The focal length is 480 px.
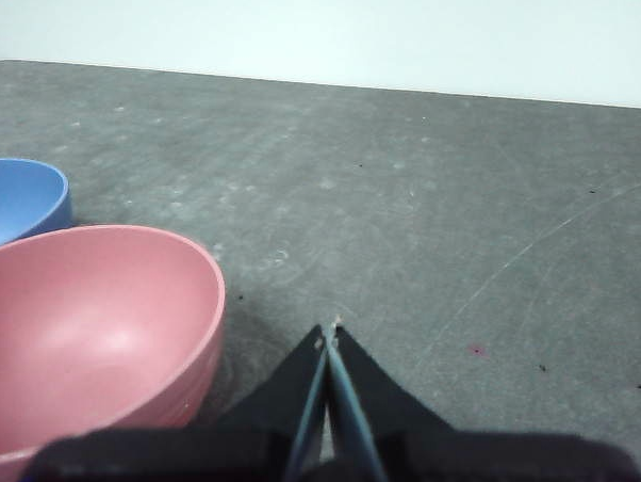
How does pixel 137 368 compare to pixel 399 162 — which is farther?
pixel 399 162

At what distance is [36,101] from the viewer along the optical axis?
2.315 ft

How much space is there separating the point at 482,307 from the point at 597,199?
208 mm

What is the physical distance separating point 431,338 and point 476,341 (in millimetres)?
27

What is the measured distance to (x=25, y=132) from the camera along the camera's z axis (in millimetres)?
601

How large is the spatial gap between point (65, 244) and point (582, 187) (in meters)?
0.444

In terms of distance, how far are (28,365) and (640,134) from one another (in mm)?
658

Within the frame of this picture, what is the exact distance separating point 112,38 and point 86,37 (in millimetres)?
53

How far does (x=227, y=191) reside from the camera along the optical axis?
46.9 cm

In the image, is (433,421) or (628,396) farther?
(628,396)

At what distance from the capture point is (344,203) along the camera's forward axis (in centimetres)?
44.5

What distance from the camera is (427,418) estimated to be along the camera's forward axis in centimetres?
8.3

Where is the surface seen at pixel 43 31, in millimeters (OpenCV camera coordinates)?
(-504, -381, 884)

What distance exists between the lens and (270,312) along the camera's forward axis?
1.056ft

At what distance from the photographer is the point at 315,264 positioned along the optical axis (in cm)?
36.5

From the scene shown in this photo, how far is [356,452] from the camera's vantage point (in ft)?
0.291

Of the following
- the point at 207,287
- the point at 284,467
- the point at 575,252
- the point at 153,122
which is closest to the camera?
the point at 284,467

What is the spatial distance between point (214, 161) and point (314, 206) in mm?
150

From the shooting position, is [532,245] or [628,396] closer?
[628,396]

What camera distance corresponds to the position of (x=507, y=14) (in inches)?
25.88

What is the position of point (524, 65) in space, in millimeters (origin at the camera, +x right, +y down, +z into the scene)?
(291, -250, 685)

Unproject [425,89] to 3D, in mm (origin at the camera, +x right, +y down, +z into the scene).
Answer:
(162, -235, 743)

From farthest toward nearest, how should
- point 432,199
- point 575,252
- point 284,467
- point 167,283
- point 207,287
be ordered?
point 432,199 → point 575,252 → point 167,283 → point 207,287 → point 284,467
